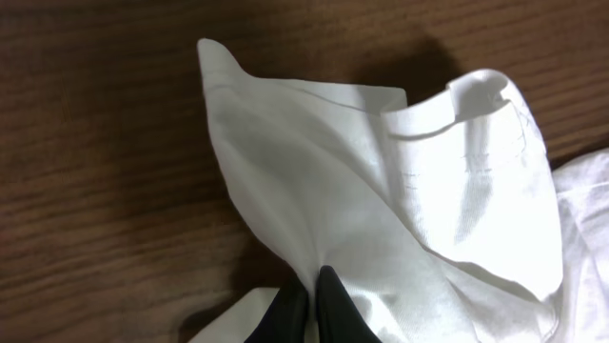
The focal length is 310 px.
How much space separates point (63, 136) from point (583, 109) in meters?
0.24

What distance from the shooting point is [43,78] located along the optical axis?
0.11 meters

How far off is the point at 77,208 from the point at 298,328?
0.10 metres

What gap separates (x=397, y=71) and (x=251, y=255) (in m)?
0.10

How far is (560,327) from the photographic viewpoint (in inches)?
6.17

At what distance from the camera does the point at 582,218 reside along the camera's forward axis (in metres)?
0.16

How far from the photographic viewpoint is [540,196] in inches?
5.65

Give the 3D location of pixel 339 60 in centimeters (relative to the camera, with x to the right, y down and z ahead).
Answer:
(1.4, -4.8, 13.3)

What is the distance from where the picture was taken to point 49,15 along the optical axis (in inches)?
4.41

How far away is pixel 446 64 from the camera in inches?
5.63

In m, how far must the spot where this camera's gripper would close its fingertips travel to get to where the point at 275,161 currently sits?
0.05

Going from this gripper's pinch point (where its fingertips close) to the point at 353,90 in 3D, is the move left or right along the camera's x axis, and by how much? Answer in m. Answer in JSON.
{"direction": "right", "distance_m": 0.021}

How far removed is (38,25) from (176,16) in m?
0.05

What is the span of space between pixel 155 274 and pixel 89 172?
0.155 ft

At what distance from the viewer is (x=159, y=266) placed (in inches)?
4.88

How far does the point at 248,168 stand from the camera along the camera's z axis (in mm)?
124

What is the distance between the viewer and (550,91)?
155 mm

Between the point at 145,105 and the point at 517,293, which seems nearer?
the point at 145,105

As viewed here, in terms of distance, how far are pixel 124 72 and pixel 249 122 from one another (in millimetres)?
51

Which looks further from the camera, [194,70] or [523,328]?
[523,328]

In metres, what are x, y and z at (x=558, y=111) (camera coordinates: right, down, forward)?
(0.129, -0.031, 0.156)

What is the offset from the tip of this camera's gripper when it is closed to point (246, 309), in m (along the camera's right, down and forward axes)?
(-0.024, 0.024, 0.034)

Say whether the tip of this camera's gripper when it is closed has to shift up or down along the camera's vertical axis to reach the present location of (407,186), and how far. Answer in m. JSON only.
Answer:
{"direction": "up", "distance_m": 0.028}

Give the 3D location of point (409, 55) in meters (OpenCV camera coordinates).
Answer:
(0.047, -0.053, 0.139)
